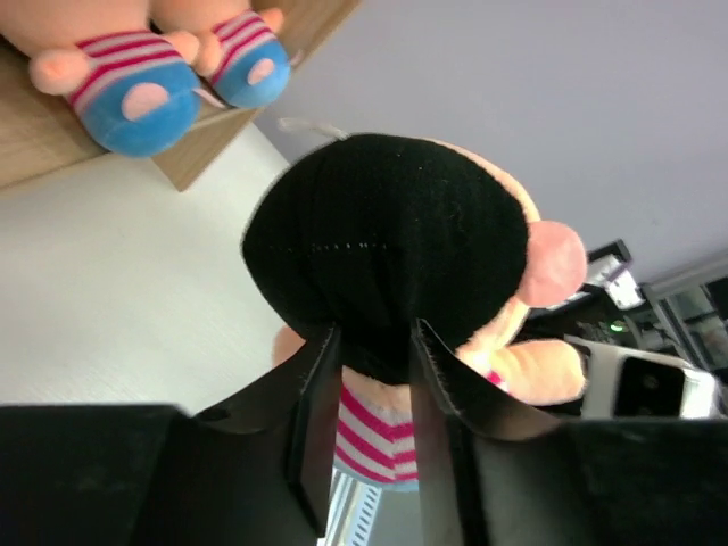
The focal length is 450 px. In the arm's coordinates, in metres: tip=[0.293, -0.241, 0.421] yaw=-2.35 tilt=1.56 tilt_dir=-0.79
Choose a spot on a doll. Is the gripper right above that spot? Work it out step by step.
Doll: at (385, 232)
Spot straight below the gripper: (55, 511)
Error right in the picture ≈ -0.013 m, after correcting for the viewing angle (in raw pixels, the point is right of the landing spot)
Error up in the picture ≈ 0.023 m
Picture right, in the arm's axes = (cos(yaw), sin(yaw)) = (cos(-2.35), sin(-2.35)) = (-0.703, -0.711)
Picture up, in the arm's axes = (-sin(yaw), cos(yaw)) = (0.711, -0.703)
Move = error right * picture right + error up * picture up = -0.013 * (-0.703, -0.711) + 0.023 * (0.711, -0.703) = (0.025, -0.007) m
Target = tip + move = (0.293, -0.241) + (0.025, -0.007) = (0.318, -0.248) m
Distance to move = sqrt(0.025^2 + (-0.007)^2) = 0.026 m
Lined up (within 0.02 m)? 0.026 >= 0.02, so no
